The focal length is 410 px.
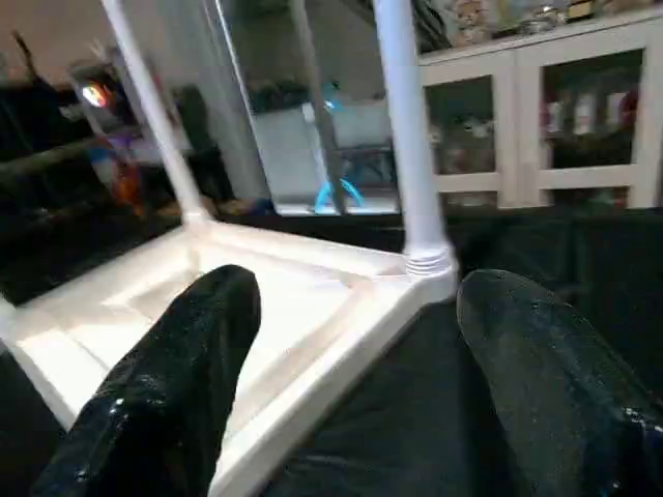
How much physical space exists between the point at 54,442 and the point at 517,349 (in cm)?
44.0

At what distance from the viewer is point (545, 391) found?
0.071 meters

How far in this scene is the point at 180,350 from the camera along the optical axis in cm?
6.9

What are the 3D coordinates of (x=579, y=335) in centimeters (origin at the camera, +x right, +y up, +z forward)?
(4.5, -1.5, 7.3)

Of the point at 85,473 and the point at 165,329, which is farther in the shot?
the point at 165,329

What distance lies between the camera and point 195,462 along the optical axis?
2.66 inches

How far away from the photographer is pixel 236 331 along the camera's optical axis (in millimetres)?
85

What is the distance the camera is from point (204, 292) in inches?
3.28

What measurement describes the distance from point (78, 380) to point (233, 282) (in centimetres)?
44.2

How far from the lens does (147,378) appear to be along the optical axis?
0.063 metres

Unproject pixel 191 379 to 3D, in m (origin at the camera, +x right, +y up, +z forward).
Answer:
(-0.022, -0.020, 0.065)

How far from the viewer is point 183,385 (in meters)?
0.064

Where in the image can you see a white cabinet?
[539, 114]

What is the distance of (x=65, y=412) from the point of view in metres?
0.392

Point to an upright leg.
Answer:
[410, 136]
